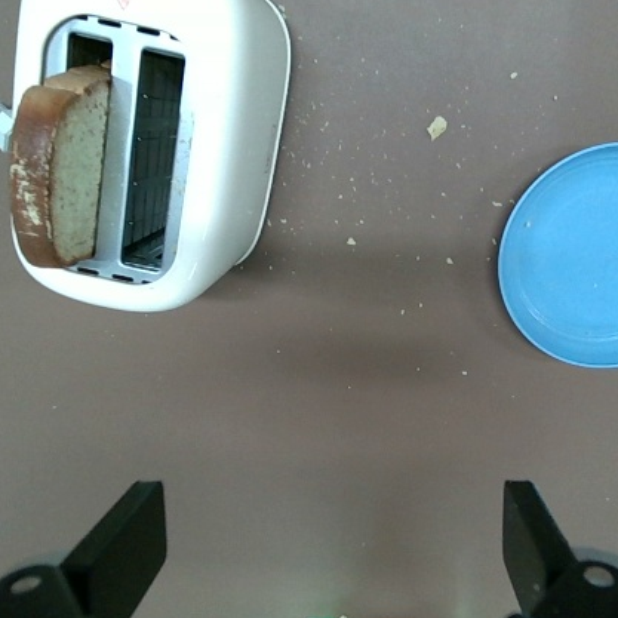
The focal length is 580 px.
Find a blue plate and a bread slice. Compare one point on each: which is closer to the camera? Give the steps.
Blue plate: at (615, 240), depth ≈ 50.3 cm
Bread slice: at (60, 132), depth ≈ 28.0 cm
Comparison: 28.0 < 50.3
Closer to the camera: bread slice
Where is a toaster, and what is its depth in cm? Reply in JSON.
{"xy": [194, 43], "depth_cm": 31.7}
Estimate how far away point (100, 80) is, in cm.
31.3
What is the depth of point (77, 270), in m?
0.35
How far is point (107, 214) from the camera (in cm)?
34.6
